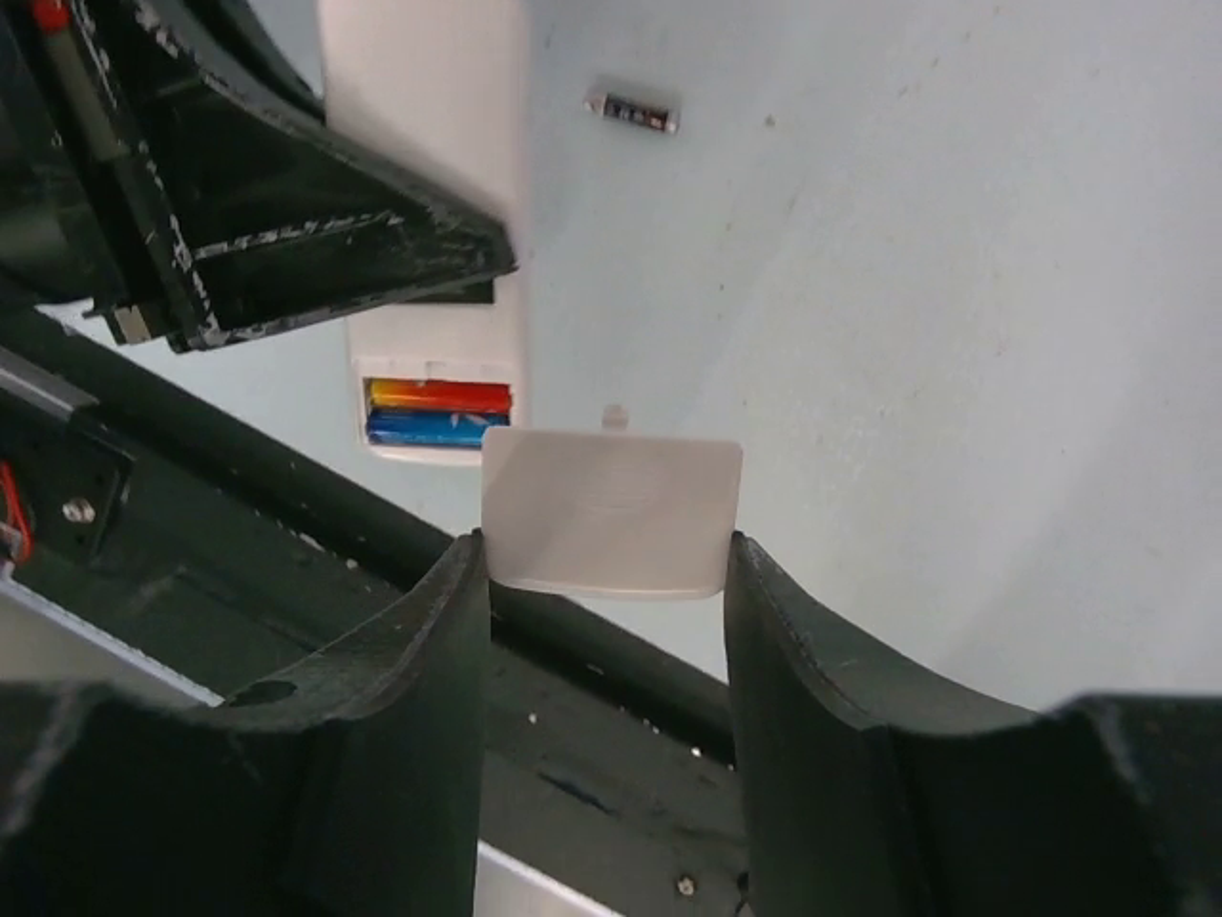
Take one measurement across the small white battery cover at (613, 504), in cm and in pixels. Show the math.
Physical size ≈ 4.7 cm
Edge pixels: (484, 497), (736, 511)
Size in pixels = √((736 - 484)² + (511 - 497)²) = 252 px
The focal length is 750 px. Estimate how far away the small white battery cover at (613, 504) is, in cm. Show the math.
Depth = focal length × physical size / size in pixels = 750 × 4.7 / 252 = 14.0 cm
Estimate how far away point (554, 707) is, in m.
0.408
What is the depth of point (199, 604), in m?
0.421
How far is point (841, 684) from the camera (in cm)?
7.6
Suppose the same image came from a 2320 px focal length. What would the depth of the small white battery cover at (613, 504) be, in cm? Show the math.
Depth = focal length × physical size / size in pixels = 2320 × 4.7 / 252 = 43.3 cm
